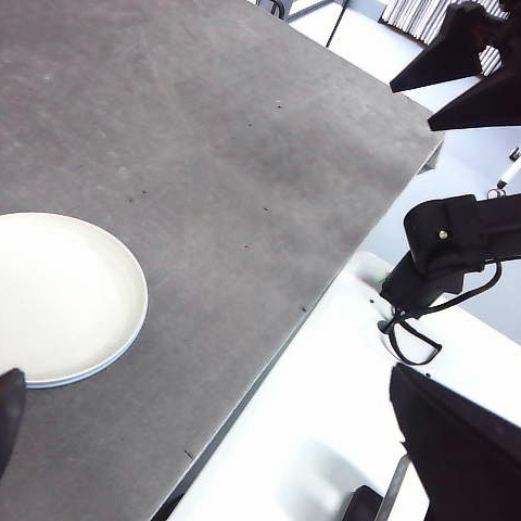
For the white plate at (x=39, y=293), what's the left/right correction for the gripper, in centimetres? Left: 17.4 cm
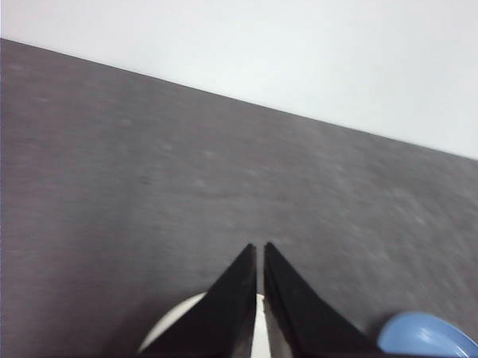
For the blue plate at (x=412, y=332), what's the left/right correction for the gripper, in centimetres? Right: 19.0 cm
